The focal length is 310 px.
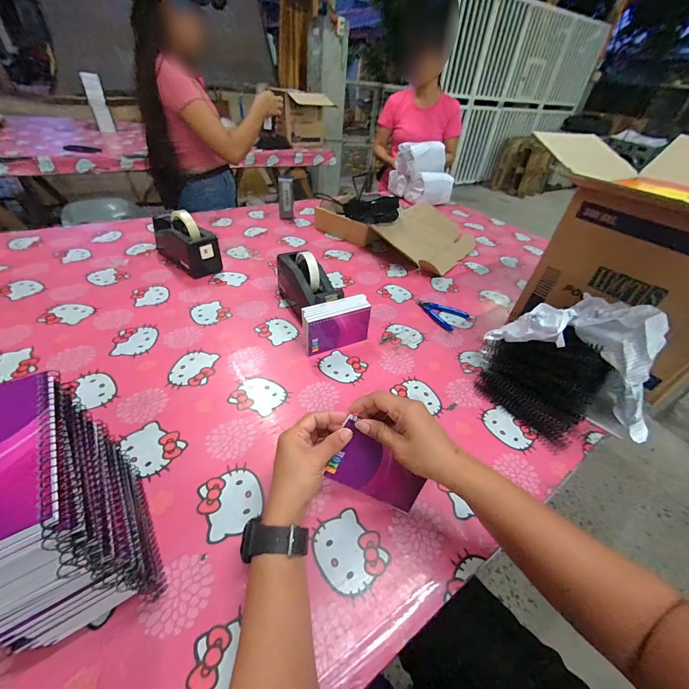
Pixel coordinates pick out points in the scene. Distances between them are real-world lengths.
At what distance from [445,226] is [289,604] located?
111.0 cm

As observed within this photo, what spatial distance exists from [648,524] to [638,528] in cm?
5.3

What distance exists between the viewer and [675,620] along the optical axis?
10.00 inches

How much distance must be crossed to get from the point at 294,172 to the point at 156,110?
106.1 cm

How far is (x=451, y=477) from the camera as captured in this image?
303mm

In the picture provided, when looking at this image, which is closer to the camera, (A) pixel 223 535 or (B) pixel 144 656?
(B) pixel 144 656

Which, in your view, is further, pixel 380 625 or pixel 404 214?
pixel 404 214

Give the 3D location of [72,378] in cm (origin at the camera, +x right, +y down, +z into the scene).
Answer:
(-43.4, 5.4, 49.8)

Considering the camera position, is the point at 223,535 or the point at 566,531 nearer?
the point at 566,531

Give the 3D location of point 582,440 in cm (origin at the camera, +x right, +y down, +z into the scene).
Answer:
(38.2, 15.3, 50.2)

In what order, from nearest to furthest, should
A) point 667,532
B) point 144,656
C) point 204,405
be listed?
point 144,656
point 204,405
point 667,532

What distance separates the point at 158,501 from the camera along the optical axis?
0.375 metres

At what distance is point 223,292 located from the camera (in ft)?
2.376

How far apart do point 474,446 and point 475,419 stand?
0.163ft

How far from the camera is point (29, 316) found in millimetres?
602

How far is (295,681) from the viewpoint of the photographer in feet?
0.784

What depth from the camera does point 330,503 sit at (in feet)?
1.293

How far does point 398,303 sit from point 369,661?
61.7 cm

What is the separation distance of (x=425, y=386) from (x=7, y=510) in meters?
0.507

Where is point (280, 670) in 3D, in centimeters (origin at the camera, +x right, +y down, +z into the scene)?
(-4.9, 24.7, 23.7)

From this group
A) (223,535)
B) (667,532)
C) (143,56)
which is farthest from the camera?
(667,532)

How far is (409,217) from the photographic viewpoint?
1054 millimetres

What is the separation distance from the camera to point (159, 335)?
595mm
